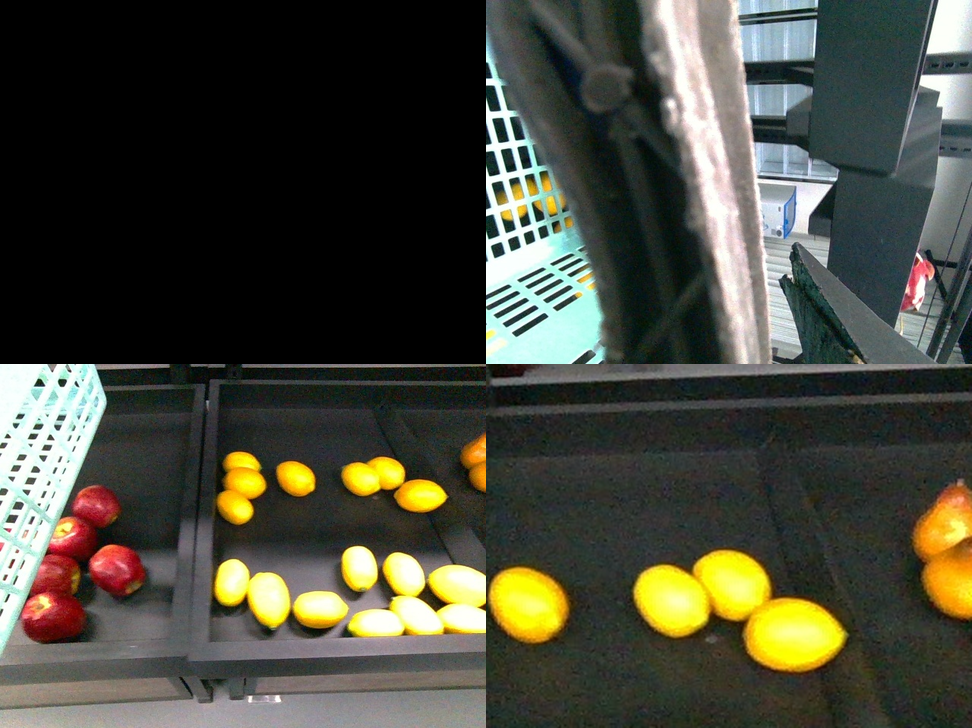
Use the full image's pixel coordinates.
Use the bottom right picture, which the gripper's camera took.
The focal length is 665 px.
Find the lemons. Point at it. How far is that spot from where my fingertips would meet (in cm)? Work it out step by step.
Where the fingertips would meet: at (728, 658), depth ≈ 10.0 cm
Lemons: at (794, 634), depth ≈ 60.8 cm
Ahead = object depth − fingertip depth = 60.8 − 10.0 = 50.8 cm
Right of the fingertips ≈ 10.1 cm
Down from the fingertips ≈ 9.2 cm
Total distance = √(ahead² + right² + down²) = √(50.8² + 10.1² + 9.2²) = 52.6 cm
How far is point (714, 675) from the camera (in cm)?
64.7
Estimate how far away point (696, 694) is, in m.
0.630
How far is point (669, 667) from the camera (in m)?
0.659
